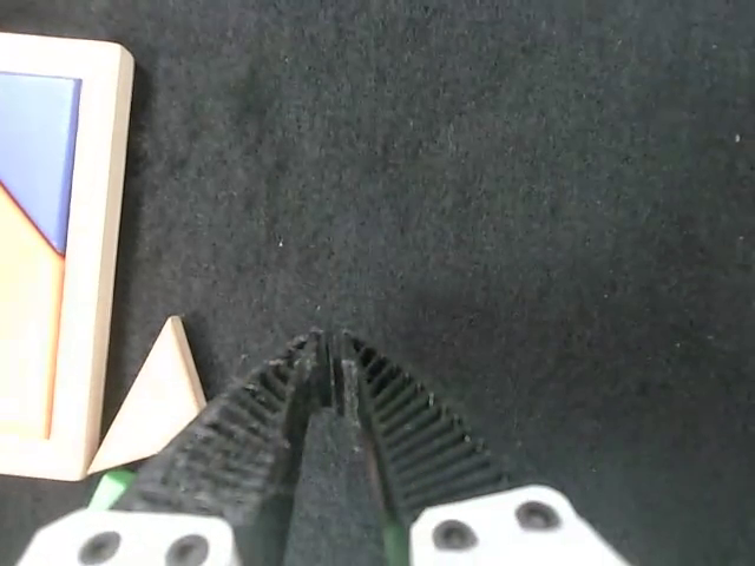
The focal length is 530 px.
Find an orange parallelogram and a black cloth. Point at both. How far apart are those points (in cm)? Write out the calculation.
Orange parallelogram: at (32, 265), depth ≈ 15.9 cm
Black cloth: at (501, 189), depth ≈ 16.6 cm
Difference in the image plane ≈ 14.3 cm
Depth difference = 16.6 − 15.9 = 0.7 cm
Straight-line distance = √(difference in the image plane² + depth difference²) = √(14.3² + 0.7²) = 14.3 cm
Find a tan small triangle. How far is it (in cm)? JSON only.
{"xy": [163, 401], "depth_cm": 16.0}
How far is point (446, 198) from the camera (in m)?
0.166
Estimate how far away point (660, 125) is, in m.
0.165
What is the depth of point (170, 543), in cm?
7.3
